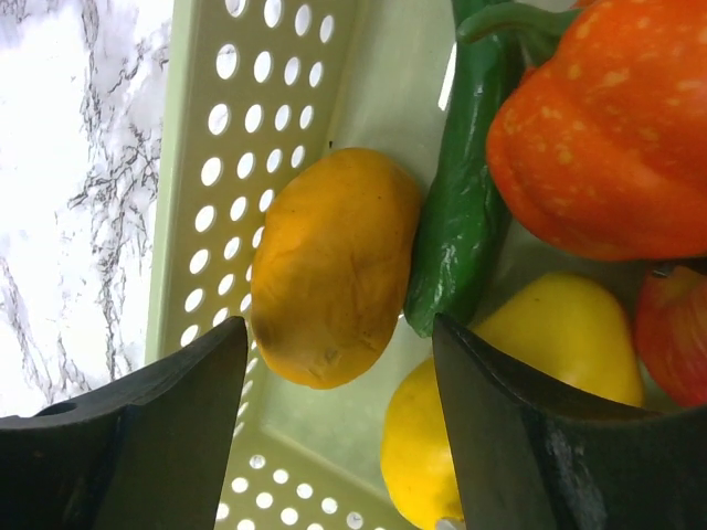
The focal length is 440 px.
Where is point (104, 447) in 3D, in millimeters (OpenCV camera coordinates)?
(-37, 27, 64)

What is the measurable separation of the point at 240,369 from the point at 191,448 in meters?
0.040

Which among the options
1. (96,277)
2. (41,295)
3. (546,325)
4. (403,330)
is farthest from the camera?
(41,295)

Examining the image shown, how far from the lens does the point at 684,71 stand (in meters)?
0.070

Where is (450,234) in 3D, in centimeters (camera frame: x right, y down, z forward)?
(3.1, -1.1, 14.4)

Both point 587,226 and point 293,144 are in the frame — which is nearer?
point 587,226

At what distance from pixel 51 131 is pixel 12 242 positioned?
0.315ft

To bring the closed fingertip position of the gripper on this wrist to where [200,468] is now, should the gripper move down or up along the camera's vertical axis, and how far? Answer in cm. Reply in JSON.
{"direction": "down", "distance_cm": 2.8}

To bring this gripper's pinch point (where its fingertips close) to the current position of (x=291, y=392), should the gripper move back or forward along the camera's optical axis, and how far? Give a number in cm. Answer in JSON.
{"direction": "forward", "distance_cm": 8.5}

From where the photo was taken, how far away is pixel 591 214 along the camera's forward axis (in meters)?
0.093

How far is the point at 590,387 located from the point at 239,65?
5.13 inches

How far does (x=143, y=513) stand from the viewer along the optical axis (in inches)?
2.96

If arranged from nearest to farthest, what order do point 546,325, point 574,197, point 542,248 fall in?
1. point 574,197
2. point 546,325
3. point 542,248

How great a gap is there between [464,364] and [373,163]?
0.235 ft

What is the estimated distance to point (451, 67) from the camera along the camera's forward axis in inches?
5.98

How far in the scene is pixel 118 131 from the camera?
22.3cm

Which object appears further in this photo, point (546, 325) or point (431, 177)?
point (431, 177)

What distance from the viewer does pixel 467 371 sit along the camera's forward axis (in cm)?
10.1

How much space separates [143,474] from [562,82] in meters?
0.108

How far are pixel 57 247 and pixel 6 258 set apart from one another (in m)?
0.059

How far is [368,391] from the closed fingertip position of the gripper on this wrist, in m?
0.074

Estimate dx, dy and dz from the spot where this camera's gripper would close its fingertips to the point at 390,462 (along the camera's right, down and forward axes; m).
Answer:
(0.018, 0.051, 0.007)

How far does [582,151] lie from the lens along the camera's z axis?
0.087 meters

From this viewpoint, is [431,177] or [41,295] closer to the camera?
[431,177]

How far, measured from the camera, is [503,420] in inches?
3.02

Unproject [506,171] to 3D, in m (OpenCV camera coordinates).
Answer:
(0.037, -0.024, 0.108)

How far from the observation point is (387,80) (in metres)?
0.161
